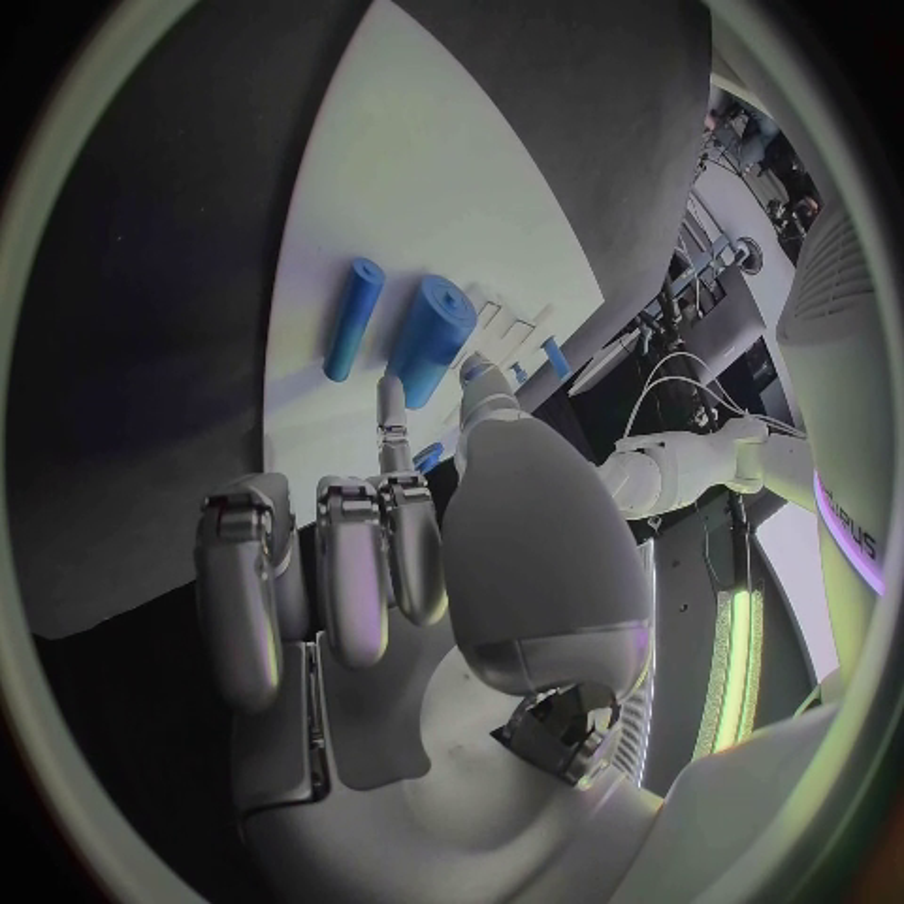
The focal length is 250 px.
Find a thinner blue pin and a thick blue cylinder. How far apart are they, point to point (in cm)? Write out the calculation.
Thinner blue pin: at (355, 317), depth ≈ 9.3 cm
Thick blue cylinder: at (428, 338), depth ≈ 11.7 cm
Gap in the image plane ≈ 2.8 cm
Depth gap = 11.7 - 9.3 = 2.4 cm
Total distance = √(gap in the image plane² + depth gap²) = √(2.8² + 2.4²) = 3.7 cm
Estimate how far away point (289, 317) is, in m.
0.089
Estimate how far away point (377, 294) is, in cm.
9.1
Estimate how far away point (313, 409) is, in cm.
14.6
